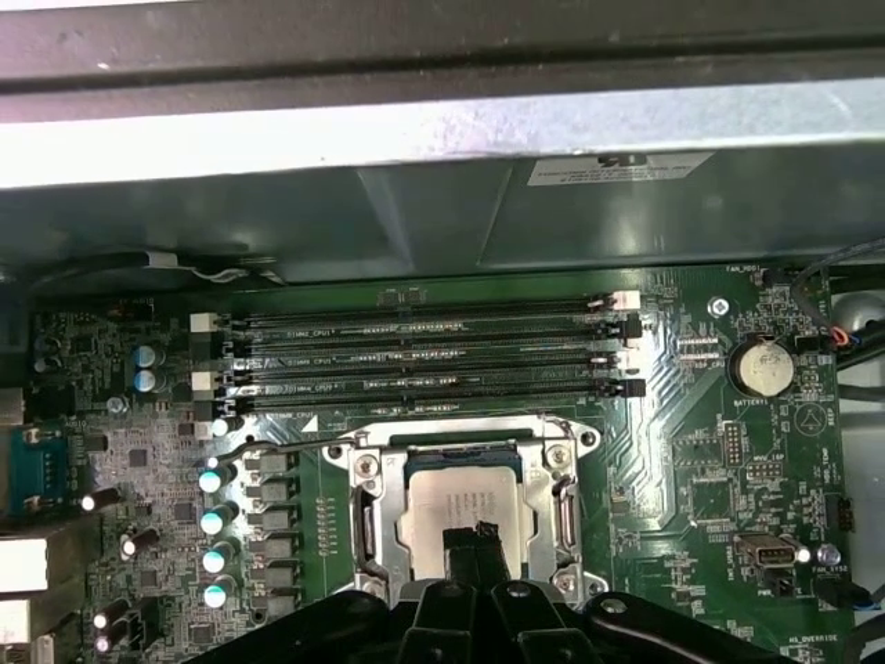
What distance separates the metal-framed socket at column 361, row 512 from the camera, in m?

0.201 meters

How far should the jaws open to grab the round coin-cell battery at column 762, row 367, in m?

0.022 meters

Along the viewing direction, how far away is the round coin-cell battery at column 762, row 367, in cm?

19.9 centimeters

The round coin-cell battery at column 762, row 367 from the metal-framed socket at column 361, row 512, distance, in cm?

15.6 centimeters

